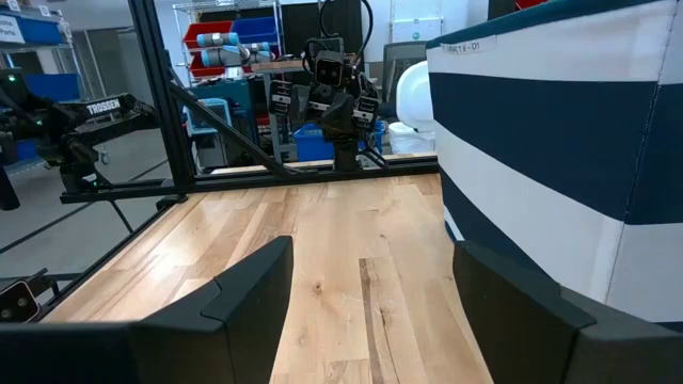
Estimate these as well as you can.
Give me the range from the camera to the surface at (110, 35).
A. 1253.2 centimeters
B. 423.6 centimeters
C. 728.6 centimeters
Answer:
B
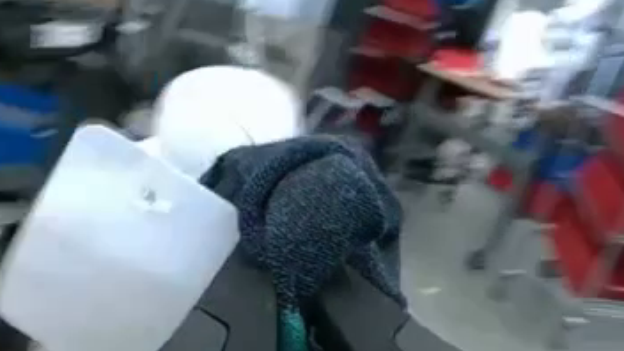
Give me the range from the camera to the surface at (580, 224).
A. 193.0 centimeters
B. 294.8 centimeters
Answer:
B
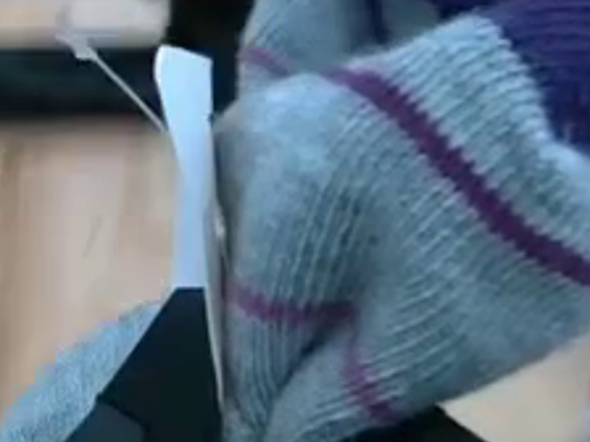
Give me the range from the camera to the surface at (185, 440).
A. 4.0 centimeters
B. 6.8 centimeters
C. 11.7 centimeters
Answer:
B
